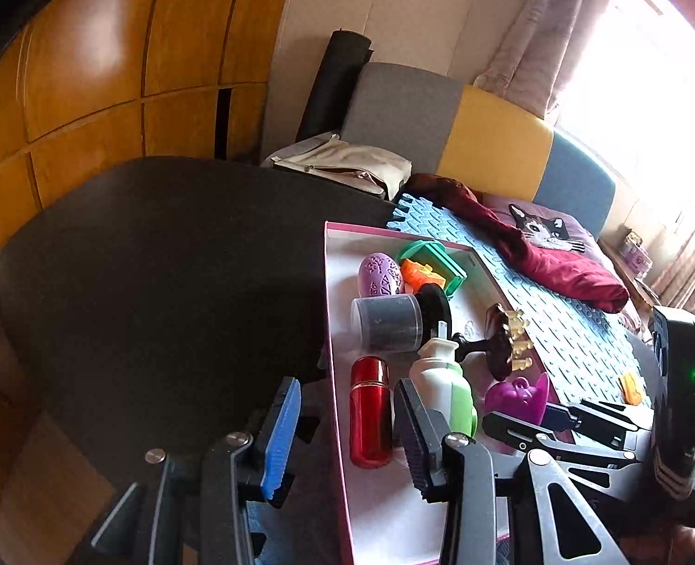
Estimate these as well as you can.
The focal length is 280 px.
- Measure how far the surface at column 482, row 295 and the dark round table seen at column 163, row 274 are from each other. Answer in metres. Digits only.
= 0.347
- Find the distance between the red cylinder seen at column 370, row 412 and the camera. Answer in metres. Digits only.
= 0.145
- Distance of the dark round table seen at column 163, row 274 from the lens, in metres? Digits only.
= 0.249
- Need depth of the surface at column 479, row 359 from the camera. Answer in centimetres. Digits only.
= 22.7
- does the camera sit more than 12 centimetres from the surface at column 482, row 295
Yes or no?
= yes
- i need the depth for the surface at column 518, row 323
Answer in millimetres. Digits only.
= 193
